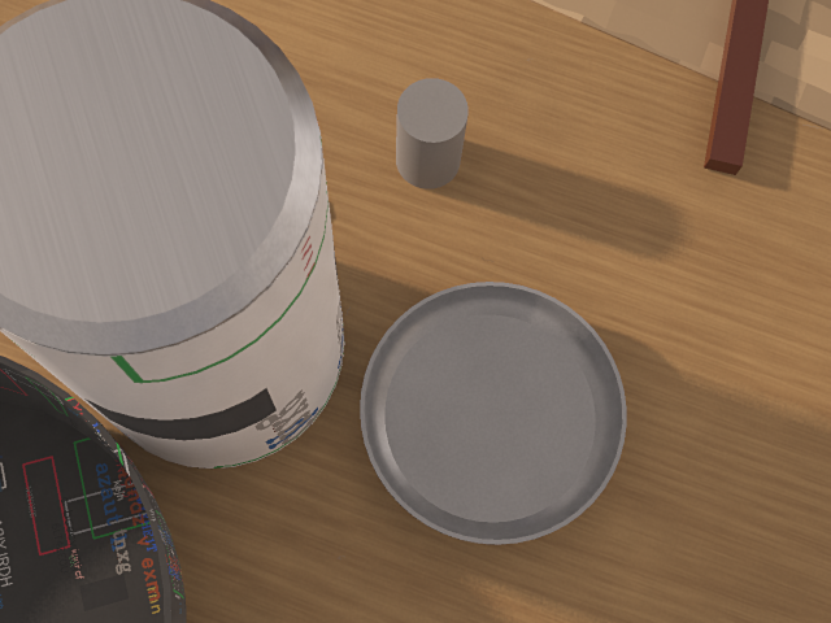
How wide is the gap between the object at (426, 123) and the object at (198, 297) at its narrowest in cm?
4

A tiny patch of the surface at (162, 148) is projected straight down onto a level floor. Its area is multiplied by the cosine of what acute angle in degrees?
0

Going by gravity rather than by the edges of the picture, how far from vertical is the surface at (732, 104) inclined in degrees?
90

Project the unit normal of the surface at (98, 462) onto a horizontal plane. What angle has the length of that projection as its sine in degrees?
0

